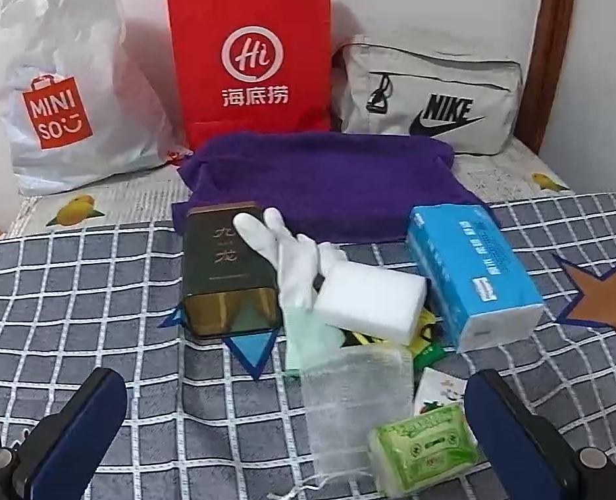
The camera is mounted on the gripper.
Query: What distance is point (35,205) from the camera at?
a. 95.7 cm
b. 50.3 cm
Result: b. 50.3 cm
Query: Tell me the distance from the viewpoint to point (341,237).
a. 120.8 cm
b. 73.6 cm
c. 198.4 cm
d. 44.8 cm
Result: d. 44.8 cm
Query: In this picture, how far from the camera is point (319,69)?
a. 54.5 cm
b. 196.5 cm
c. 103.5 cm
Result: a. 54.5 cm
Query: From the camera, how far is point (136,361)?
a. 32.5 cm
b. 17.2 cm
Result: a. 32.5 cm
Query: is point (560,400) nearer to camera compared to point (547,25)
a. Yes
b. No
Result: a. Yes
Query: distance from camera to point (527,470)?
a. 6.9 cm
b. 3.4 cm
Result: a. 6.9 cm
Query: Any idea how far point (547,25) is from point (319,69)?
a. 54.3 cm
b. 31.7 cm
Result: a. 54.3 cm
